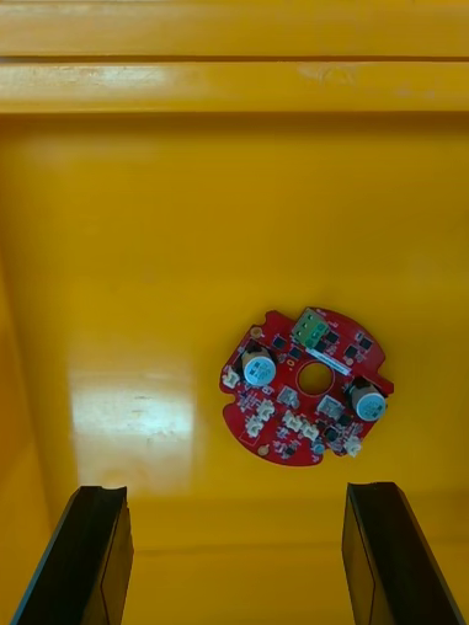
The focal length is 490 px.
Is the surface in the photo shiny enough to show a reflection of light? Yes, there is a bright reflection on it.
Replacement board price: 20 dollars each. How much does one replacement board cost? 20 dollars
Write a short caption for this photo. Red circuit board on a yellow surface
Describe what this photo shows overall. A roundish red circuit board with a hole near its middle lies on a glossy yellow surface. Small electronic parts, including white connectors and two cylindrical components, are mounted on it. Two dark gripper fingers reach in from the bottom corners.
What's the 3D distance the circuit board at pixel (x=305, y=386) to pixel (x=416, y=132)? 14.1 centimeters.
